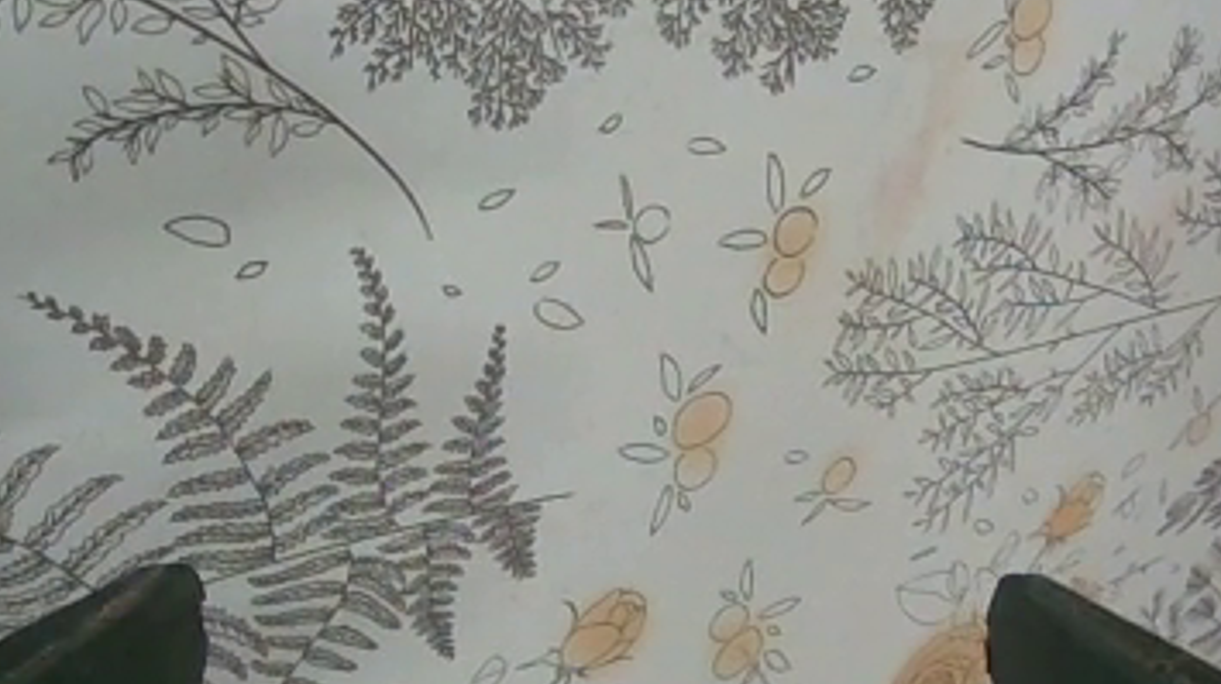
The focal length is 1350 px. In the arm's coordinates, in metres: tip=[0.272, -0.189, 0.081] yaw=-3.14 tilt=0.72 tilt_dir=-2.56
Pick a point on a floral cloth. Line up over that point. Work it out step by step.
Floral cloth: pixel (613, 149)
Where the gripper would land: (336, 386)
Error right in the image ≈ 0.048 m
Error up in the image ≈ 0.027 m
Image right, in the arm's axes = (cos(yaw), sin(yaw)) = (cos(-3.14), sin(-3.14)) = (-1.000, -0.002)
Image up, in the arm's axes = (-sin(yaw), cos(yaw)) = (0.002, -1.000)
Move = error right * image right + error up * image up = 0.048 * (-1.000, -0.002) + 0.027 * (0.002, -1.000) = (-0.048, -0.027) m
Target = tip + move = (0.272, -0.189) + (-0.048, -0.027) = (0.224, -0.216) m
Distance to move = sqrt((-0.048)^2 + (-0.027)^2) = 0.055 m
Already lined up (within 0.02 m)? 0.055 >= 0.02, so no
